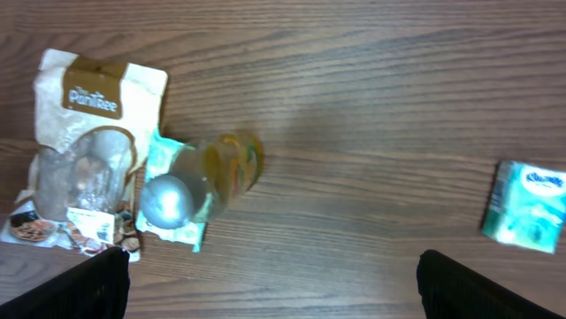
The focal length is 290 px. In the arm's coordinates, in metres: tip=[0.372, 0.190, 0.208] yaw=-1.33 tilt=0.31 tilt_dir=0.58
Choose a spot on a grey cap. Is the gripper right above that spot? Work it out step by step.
Grey cap: pixel (173, 193)
Going straight down, the gripper lands at: (303, 163)
Error right in the image ≈ -0.062 m
Error up in the image ≈ 0.008 m (measured in the arm's xy plane; from this camera angle, the point appears below the landing spot)
Image right, in the arm's axes = (cos(yaw), sin(yaw)) = (cos(-1.33), sin(-1.33)) = (0.238, -0.971)
Image up, in the arm's axes = (-sin(yaw), cos(yaw)) = (0.971, 0.238)
Move = error right × image right + error up × image up = -0.062 × (0.238, -0.971) + 0.008 × (0.971, 0.238) = (-0.007, 0.062) m
New position = tip + move = (0.372, 0.190) + (-0.007, 0.062) = (0.365, 0.252) m
Length of the move = √((-0.007)² + 0.062²) = 0.062 m
Lined up (within 0.02 m)? 0.062 ≥ 0.02, so no
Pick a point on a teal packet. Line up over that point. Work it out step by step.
Teal packet: pixel (523, 221)
Going straight down, the gripper lands at: (303, 163)
Error right in the image ≈ 0.202 m
Error up in the image ≈ -0.045 m
Image right, in the arm's axes = (cos(yaw), sin(yaw)) = (cos(-1.33), sin(-1.33)) = (0.238, -0.971)
Image up, in the arm's axes = (-sin(yaw), cos(yaw)) = (0.971, 0.238)
Move = error right × image right + error up × image up = 0.202 × (0.238, -0.971) + (-0.045) × (0.971, 0.238) = (0.004, -0.207) m
New position = tip + move = (0.372, 0.190) + (0.004, -0.207) = (0.376, -0.017) m
Length of the move = √(0.004² + (-0.207)²) = 0.207 m
Lined up to begin with (within 0.02 m)? 0.207 ≥ 0.02, so no
